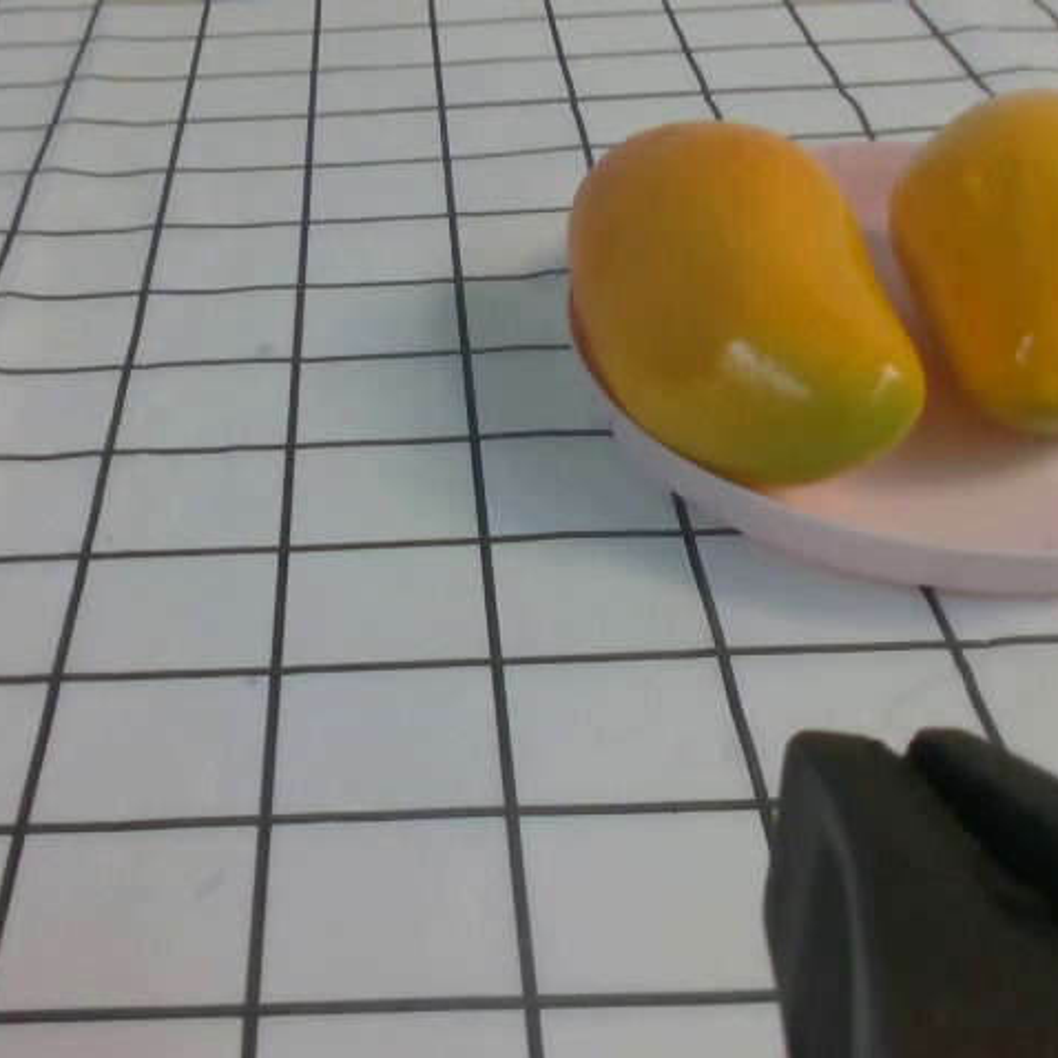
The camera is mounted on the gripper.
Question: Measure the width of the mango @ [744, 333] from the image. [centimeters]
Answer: 6.5 centimeters

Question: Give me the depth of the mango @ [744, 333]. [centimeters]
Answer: 28.8 centimeters

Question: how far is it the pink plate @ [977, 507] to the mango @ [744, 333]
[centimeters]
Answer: 7.8 centimeters

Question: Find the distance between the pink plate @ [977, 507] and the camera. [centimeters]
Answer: 31.7 centimeters

